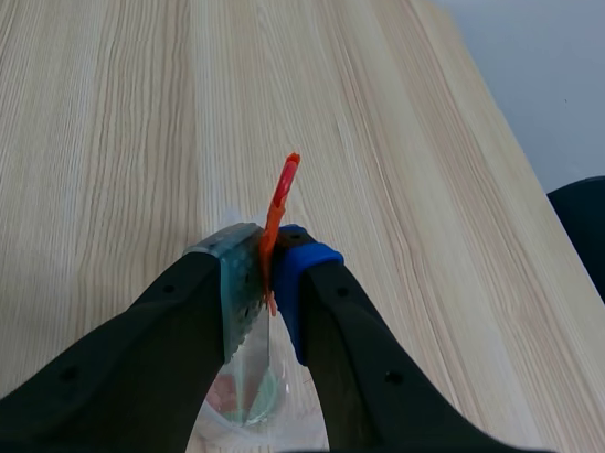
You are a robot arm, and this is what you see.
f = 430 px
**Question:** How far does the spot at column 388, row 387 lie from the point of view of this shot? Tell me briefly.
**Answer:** Looks like 6.4 centimeters.

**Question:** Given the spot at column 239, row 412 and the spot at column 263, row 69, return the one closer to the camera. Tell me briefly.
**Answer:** The spot at column 239, row 412 is in front.

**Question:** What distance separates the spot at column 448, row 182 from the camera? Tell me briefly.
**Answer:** About 44.3 centimeters.

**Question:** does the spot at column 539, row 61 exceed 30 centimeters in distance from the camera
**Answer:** yes

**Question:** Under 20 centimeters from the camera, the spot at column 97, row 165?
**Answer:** no

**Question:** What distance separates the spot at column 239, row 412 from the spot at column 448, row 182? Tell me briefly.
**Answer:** Best guess: 30.8 centimeters.

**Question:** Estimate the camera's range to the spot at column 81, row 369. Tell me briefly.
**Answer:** It's about 6.5 centimeters away.

